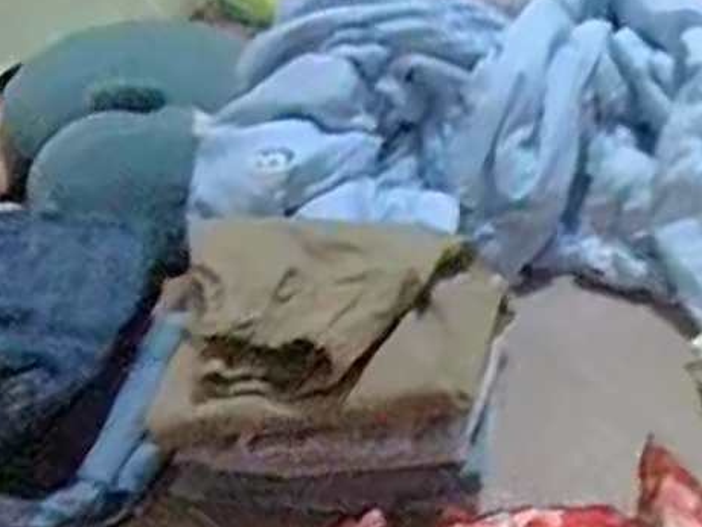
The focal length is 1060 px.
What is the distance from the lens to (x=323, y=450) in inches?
29.08

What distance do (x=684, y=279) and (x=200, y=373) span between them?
0.451 metres

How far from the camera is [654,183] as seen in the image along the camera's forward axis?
3.165ft

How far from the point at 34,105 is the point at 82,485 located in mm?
830

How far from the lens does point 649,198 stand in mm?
973

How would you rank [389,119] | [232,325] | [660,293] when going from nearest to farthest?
[232,325], [660,293], [389,119]

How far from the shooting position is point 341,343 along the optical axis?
0.721 metres

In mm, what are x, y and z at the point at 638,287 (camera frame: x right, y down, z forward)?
(272, 22, 986)

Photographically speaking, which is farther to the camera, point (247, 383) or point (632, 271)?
point (632, 271)

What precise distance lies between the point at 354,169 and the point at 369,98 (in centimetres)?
9.1

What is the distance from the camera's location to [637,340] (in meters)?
0.885

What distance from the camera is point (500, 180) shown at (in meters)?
0.999

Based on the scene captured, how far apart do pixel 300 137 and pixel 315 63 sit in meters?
0.086

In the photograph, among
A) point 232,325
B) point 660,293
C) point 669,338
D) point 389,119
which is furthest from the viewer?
point 389,119

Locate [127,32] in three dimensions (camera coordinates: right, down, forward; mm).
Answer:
(-320, -332, 1576)

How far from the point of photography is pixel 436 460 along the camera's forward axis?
29.16 inches

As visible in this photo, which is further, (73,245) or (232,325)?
(73,245)

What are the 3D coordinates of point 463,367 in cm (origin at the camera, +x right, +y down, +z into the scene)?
(8.1, 7.5, 76.5)

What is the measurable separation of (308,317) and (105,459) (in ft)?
0.634

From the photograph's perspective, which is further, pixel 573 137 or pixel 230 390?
pixel 573 137

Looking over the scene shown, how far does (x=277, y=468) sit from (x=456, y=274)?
218mm

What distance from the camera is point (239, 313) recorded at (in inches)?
29.01

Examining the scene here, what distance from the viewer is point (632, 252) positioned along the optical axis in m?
0.991
